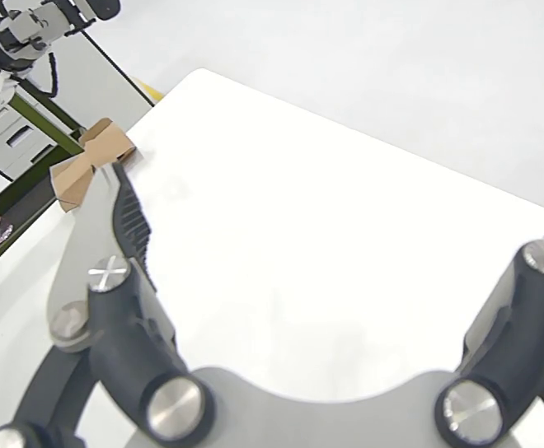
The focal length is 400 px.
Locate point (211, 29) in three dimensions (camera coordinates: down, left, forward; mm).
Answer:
(-1233, 411, 2400)

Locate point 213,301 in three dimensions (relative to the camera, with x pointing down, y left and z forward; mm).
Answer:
(80, 62, 472)

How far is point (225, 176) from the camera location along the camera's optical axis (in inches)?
22.37

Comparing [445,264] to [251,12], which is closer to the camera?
[445,264]

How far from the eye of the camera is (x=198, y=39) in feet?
7.879

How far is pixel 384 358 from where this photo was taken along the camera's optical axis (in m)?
0.338

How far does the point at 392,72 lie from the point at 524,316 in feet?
4.972

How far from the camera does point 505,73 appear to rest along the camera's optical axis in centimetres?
112.8

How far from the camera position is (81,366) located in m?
0.086

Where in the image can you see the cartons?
[91,162]

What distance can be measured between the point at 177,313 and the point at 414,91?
3.818ft

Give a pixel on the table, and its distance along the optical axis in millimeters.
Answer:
[370,206], 419 millimeters

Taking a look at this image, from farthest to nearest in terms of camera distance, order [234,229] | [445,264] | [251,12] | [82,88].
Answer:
[251,12]
[82,88]
[234,229]
[445,264]

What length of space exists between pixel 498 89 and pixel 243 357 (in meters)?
1.168

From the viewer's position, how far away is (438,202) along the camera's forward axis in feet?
1.227

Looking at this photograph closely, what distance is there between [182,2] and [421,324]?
3262 millimetres

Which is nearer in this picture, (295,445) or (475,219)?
(295,445)

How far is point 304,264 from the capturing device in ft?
1.410

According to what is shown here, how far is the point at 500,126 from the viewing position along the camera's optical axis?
105.8cm
